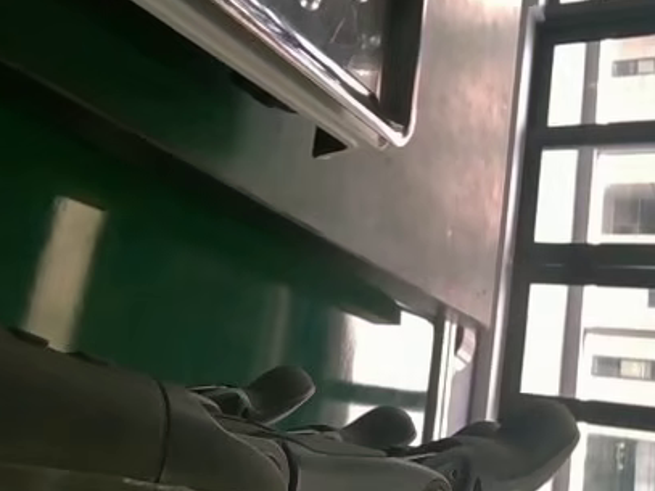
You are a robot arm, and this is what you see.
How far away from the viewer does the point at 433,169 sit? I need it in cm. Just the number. 62.7
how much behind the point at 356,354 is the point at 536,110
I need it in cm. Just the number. 241.6
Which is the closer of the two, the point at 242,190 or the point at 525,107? point at 242,190
